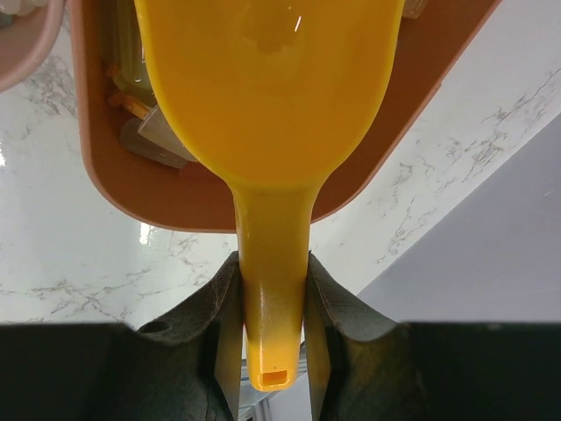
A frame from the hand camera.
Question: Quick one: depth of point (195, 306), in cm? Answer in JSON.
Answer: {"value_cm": 8.6}

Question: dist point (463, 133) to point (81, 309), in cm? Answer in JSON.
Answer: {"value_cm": 29.2}

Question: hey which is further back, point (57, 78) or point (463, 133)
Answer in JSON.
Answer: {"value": "point (463, 133)"}

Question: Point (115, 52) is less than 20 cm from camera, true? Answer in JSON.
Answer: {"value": true}

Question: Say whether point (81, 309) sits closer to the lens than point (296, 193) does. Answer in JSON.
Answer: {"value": false}

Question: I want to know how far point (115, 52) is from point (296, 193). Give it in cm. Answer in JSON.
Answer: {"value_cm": 7.5}

